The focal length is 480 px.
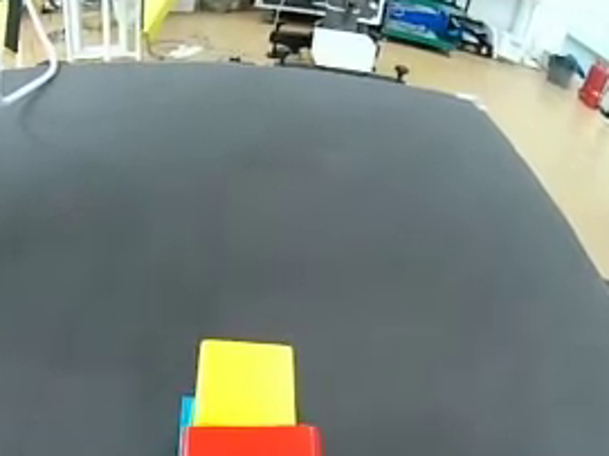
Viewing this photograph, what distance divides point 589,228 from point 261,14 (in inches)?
110.40

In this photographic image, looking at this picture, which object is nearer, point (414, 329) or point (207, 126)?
point (414, 329)

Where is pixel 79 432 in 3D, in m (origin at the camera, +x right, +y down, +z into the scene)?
(-0.107, 0.094, 0.193)

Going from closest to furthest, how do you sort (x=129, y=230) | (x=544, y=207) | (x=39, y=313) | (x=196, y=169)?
(x=39, y=313), (x=129, y=230), (x=196, y=169), (x=544, y=207)

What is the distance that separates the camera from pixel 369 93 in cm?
55.0

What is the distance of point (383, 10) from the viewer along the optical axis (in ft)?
10.532

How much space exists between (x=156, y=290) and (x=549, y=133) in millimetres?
2992

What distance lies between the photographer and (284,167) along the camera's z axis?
0.392 m

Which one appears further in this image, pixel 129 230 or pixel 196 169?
pixel 196 169

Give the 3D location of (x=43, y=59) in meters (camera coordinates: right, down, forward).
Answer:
(-1.472, -1.064, 2.372)

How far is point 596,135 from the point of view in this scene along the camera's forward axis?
2.940 meters

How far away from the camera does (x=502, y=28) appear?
3869 millimetres

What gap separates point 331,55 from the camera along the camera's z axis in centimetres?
233.8

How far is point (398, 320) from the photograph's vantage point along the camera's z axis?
28.1 cm

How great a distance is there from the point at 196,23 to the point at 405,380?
3488 millimetres

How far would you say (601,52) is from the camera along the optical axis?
142.04 inches

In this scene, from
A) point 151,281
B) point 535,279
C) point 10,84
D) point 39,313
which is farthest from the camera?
point 10,84

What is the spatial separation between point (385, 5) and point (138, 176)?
341.7 cm

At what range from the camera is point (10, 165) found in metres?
0.356

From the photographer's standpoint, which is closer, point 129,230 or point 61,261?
point 61,261

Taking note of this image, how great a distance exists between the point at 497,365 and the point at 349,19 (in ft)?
7.721

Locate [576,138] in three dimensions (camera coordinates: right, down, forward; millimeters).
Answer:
(1800, -679, 2777)

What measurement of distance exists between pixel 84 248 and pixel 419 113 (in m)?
0.390
